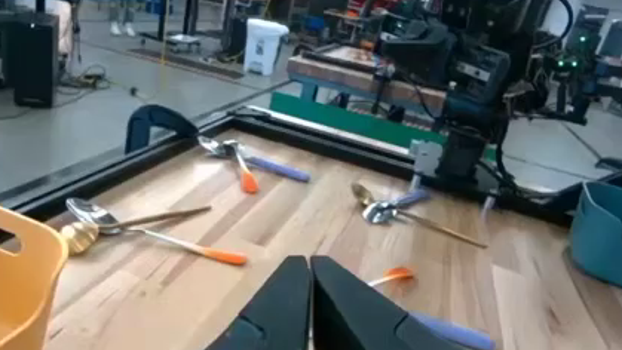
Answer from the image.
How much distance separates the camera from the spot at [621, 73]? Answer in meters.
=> It's 1.725 meters away.
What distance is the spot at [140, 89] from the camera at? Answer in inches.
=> That's 155.9 inches.
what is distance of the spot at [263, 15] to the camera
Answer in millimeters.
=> That's 5329 millimeters.
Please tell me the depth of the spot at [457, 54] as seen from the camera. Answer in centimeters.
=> It's 58.0 centimeters away.
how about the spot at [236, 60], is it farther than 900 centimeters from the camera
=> nope
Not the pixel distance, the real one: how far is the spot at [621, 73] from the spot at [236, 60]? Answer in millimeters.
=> About 4347 millimeters apart.
